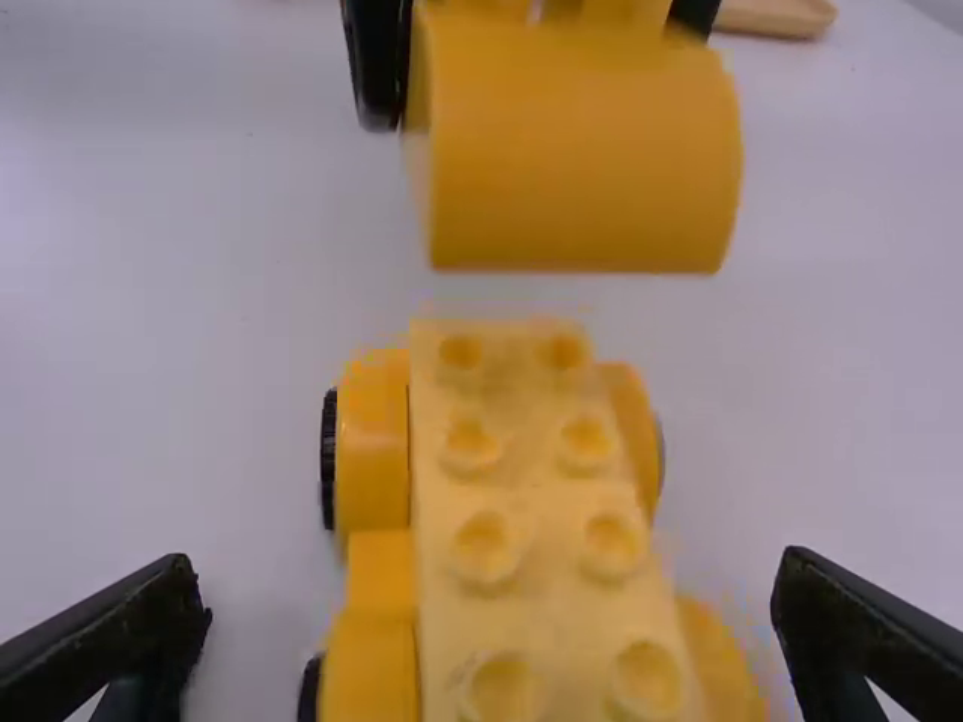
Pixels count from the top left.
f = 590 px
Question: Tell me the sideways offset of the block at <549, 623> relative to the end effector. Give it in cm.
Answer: 0.7 centimeters right

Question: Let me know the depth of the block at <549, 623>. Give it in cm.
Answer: 6.9 centimeters

